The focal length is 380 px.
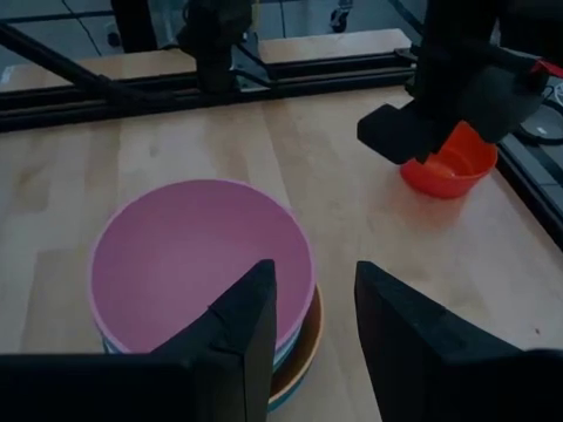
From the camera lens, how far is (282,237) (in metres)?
0.297

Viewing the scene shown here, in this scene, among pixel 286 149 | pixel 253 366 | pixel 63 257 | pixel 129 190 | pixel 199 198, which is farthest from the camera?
pixel 286 149

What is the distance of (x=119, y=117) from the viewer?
1.921 ft

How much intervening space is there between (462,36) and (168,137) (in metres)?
0.403

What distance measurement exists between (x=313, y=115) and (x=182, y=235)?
14.31 inches

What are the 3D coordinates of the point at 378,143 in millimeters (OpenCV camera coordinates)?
(93, -65, 370)

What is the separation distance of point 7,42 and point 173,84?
0.735 ft

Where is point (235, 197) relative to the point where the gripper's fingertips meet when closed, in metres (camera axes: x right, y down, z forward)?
(-0.047, -0.030, 0.200)

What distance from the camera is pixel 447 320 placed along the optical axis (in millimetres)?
69

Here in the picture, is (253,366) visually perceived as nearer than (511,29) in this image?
Yes

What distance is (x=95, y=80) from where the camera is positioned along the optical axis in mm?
529

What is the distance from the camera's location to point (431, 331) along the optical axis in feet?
0.215

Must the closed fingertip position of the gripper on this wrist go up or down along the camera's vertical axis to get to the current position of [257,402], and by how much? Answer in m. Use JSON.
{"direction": "down", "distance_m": 0.019}

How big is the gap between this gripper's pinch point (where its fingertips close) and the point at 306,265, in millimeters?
162

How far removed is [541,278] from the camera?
1.418 ft

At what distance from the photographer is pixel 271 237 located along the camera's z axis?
305 millimetres

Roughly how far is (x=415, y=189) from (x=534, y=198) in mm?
145

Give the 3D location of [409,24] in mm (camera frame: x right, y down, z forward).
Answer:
(823, -1202, 2458)

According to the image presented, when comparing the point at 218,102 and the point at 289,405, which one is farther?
the point at 218,102

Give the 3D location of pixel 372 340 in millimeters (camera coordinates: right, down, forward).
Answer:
(21, 29, 87)

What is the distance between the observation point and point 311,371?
36.2 centimetres

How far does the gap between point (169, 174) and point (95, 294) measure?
303 mm

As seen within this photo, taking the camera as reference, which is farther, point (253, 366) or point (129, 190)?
point (129, 190)

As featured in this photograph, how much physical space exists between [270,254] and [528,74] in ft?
0.805

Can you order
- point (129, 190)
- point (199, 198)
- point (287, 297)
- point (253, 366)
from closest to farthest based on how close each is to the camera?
point (253, 366)
point (287, 297)
point (199, 198)
point (129, 190)

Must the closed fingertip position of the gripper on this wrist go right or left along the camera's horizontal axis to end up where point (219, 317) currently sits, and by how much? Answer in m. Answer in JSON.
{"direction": "left", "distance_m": 0.021}

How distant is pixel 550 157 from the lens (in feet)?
5.370
